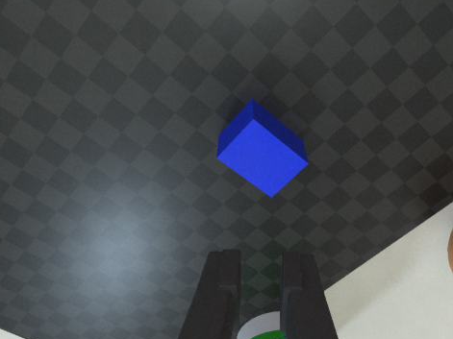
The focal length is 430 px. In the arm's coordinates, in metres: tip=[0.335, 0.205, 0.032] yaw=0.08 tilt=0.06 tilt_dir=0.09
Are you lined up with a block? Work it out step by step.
Block: at (262, 149)
Spot straight below the gripper: (256, 182)
Error right in the image ≈ 0.002 m
Error up in the image ≈ 0.017 m
Image right, in the arm's axes = (cos(yaw), sin(yaw)) = (cos(0.08), sin(0.08)) = (0.997, 0.080)
Image up, in the arm's axes = (-sin(yaw), cos(yaw)) = (-0.080, 0.997)
Move = error right × image right + error up × image up = 0.002 × (0.997, 0.080) + 0.017 × (-0.080, 0.997) = (0.001, 0.017) m
New position = tip + move = (0.335, 0.205) + (0.001, 0.017) = (0.336, 0.222) m
Length of the move = √(0.001² + 0.017²) = 0.017 m
Lined up (within 0.02 m)? 0.017 < 0.02, so yes
